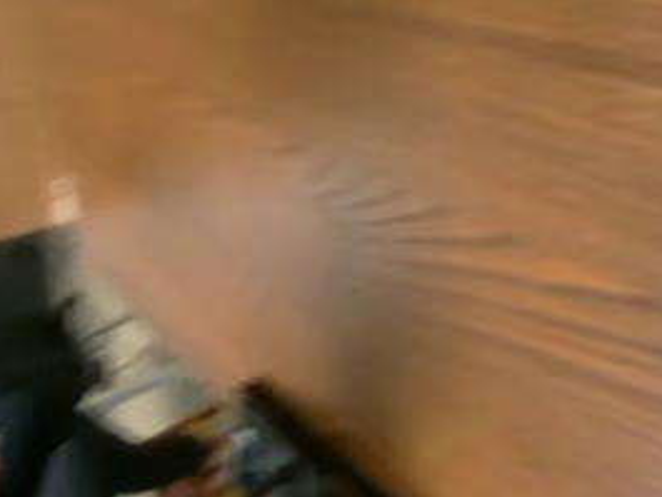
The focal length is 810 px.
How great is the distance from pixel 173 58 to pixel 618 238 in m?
0.383

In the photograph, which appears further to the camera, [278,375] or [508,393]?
[278,375]

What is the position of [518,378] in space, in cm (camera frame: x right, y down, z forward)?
(8.9, 6.1, 38.9)

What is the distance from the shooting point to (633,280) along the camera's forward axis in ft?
1.051

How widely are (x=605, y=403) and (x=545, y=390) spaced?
3.2 cm

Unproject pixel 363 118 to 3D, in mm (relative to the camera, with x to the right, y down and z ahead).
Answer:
(18, -70, 430)

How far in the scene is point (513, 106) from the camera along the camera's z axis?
0.346 metres

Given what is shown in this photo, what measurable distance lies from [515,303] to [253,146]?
0.226 m

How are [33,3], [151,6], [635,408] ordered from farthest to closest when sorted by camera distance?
[33,3], [151,6], [635,408]

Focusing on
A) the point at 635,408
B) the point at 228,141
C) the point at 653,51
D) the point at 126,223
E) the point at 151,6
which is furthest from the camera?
the point at 126,223

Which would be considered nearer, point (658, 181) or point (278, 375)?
point (658, 181)

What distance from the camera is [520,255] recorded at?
0.365 meters

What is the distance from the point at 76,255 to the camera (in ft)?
2.945

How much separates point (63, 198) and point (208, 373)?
1.055ft

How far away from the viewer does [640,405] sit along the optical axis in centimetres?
33.4

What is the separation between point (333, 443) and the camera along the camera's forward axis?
0.547 metres

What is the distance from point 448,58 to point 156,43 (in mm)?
315

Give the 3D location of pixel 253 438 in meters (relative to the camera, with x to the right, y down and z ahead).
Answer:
(-0.053, 0.130, 0.574)

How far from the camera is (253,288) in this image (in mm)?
581

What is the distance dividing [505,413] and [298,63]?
0.224m

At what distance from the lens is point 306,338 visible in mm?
539

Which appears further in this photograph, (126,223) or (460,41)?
(126,223)

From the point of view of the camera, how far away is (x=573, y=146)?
32.6cm
